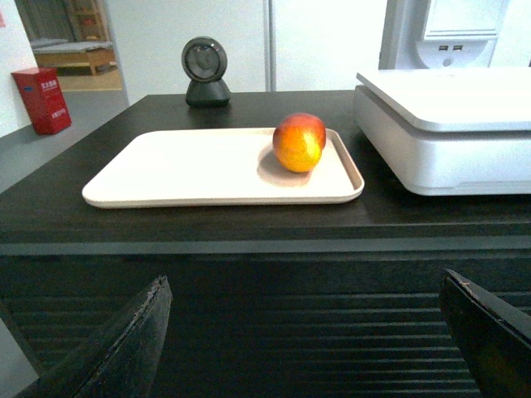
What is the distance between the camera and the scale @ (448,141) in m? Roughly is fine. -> about 0.30 meters
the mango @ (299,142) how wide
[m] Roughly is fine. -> about 0.06 meters
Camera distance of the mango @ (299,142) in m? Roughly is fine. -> about 0.38 meters
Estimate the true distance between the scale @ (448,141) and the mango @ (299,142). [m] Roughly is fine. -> about 0.15 meters
